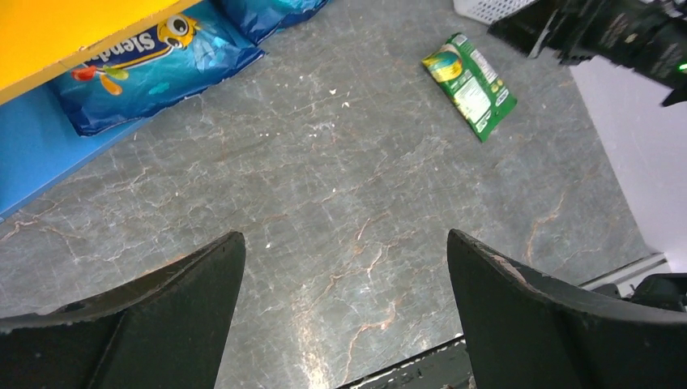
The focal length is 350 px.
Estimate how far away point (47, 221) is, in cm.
30.3
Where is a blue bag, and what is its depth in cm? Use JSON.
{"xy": [146, 69], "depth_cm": 33.5}
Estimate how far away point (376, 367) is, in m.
0.386
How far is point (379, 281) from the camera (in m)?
0.419
